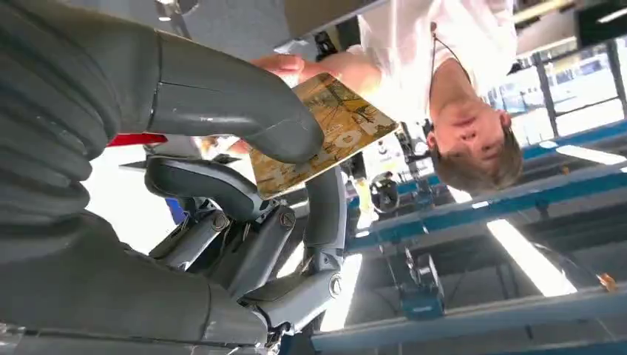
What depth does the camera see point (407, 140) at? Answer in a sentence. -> I'd say 2.22 m.
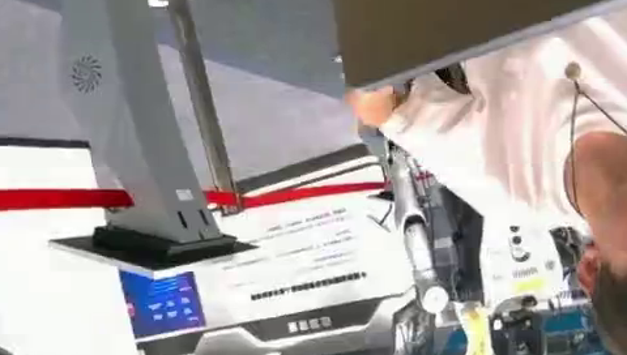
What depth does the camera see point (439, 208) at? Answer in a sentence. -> I'd say 1.99 m.
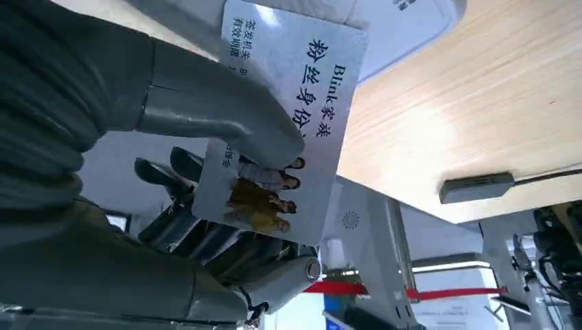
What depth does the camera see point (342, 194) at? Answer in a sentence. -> I'd say 1.49 m.
